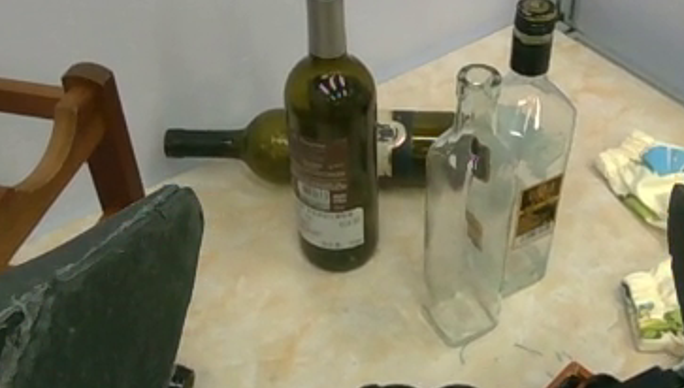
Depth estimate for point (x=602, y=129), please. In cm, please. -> Somewhere near 88.1 cm.
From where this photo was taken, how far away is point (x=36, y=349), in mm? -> I'd say 95 mm.
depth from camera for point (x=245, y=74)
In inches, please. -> Somewhere near 33.8 in.
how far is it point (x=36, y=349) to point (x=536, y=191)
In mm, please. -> It comes to 569 mm.
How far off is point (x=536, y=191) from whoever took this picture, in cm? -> About 63.3 cm.
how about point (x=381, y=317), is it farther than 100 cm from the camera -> no
